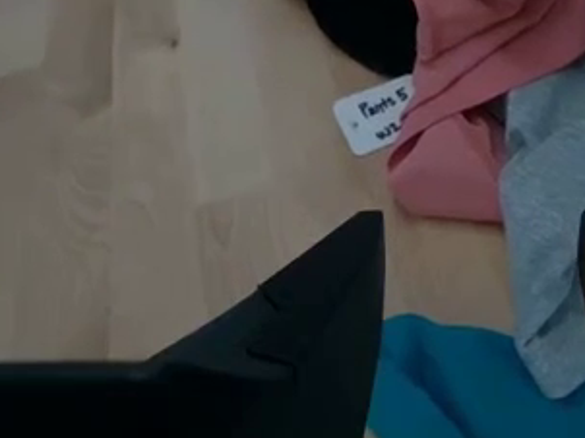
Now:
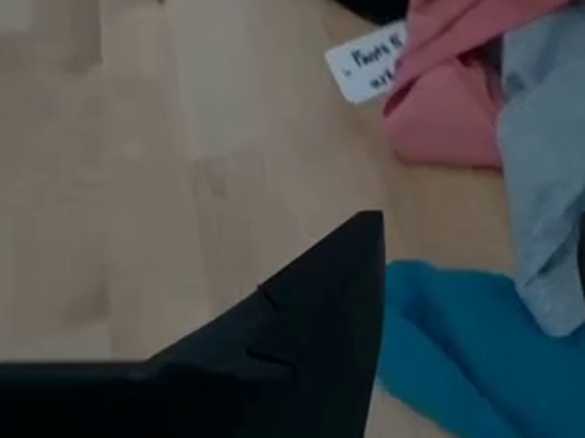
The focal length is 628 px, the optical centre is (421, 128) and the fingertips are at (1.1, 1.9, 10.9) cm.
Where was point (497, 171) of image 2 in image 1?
[498, 227]
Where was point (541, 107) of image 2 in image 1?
[542, 165]
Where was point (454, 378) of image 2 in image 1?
out of view
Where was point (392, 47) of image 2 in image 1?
[398, 100]
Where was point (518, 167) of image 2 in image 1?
[518, 223]
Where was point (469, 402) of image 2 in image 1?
out of view
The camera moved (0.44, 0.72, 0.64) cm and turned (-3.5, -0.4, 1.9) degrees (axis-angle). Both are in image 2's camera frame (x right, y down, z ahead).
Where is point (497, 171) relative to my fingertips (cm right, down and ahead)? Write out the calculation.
Match in image 1: (498, 227)
Lens distortion: small
With the camera's turn undone = (498, 227) rotated by (3.5, 0.4, -1.9) degrees = (504, 185)
Shift in y = 185 - 171 = 14 px
Pixels from centre = 185 - 128 = 57 px
Depth = (focal length * move down - pixels from centre * move ahead) / shift = (628 * 0.72 - 57 * 0.64) / 14 = (452.16 - 36.48) / 14 = 415.68 / 14 = 29.7 cm
Right of the camera = (x - centre x) * depth / focal length = (497 - 421) * 29.7 / 628 = 3.6 cm
Down from the camera = (y - centre y) * depth / focal length = (171 - 128) * 29.7 / 628 = 2.0 cm
From the fingertips = (right, down, depth) - fingertips = (3.6, 2.0, 29.7) - (1.1, 1.9, 10.9) = (2.5, 0.1, 18.8) cm
Between the fingers? no
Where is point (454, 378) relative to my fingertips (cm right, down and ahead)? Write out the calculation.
Match in image 1: out of view, so can't triangulate
Depth by eye ≈ 23.8 cm
Right of the camera = (x - centre x) * depth / focal length = (454 - 421) * 23.8 / 628 = 1.3 cm
Down from the camera = (y - centre y) * depth / focal length = (378 - 128) * 23.8 / 628 = 9.5 cm
From the fingertips = (right, down, depth) - fingertips = (1.3, 9.5, 23.8) - (1.1, 1.9, 10.9) = (0.2, 7.6, 12.9) cm
Between the fingers? no
